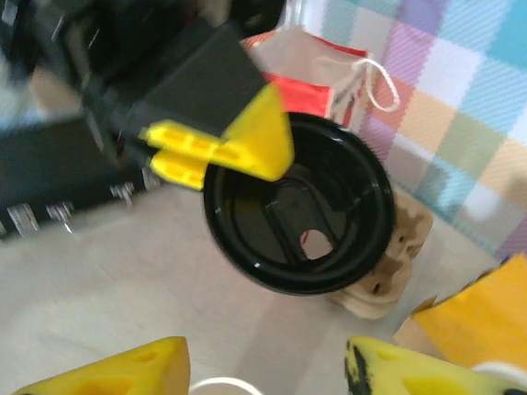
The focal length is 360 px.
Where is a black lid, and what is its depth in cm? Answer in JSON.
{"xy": [335, 190], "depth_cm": 18.3}
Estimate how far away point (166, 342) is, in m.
0.086
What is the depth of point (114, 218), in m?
0.575
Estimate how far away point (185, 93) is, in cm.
14.4
